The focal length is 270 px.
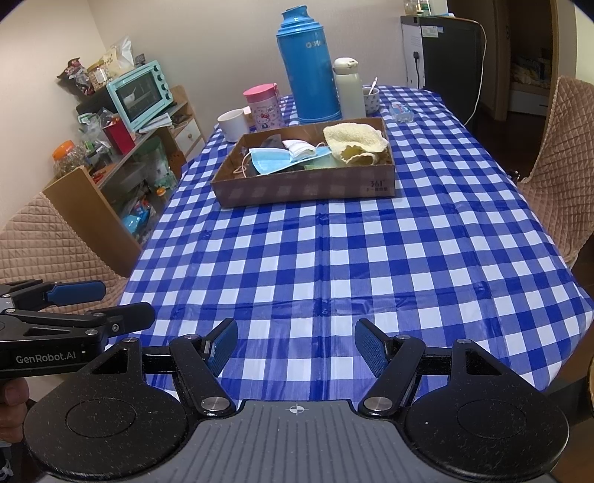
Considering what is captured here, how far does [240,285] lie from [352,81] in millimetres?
567

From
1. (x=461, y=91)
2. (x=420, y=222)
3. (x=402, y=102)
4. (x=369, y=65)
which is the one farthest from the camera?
(x=369, y=65)

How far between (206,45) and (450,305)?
1.552m

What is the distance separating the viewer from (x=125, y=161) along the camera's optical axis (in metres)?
0.908

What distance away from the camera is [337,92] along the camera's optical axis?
667 mm

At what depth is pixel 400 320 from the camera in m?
0.313

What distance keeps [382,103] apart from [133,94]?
115.7 cm

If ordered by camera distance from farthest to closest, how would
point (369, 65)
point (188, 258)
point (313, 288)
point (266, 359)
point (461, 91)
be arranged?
1. point (369, 65)
2. point (461, 91)
3. point (188, 258)
4. point (313, 288)
5. point (266, 359)

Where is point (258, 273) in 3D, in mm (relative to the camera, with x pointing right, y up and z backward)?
(-55, -24, -413)

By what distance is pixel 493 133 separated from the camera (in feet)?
6.111

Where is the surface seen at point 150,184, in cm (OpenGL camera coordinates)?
(-76.7, 38.0, -128.3)

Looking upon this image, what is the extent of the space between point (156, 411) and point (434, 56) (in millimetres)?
1283

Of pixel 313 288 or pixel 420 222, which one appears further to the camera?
pixel 420 222

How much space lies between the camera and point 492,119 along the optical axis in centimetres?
203.9

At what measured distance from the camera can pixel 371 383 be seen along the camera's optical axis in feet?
0.895

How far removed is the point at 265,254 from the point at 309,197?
0.137m

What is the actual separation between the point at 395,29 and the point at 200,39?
0.989 meters

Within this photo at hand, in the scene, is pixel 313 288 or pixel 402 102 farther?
pixel 402 102

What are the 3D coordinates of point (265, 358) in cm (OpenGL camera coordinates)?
(-3.7, -12.3, -32.0)

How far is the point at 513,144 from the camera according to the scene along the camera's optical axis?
1.714 meters

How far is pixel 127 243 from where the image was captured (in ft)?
3.084

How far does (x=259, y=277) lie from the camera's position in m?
0.406

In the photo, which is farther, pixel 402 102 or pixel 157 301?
pixel 402 102
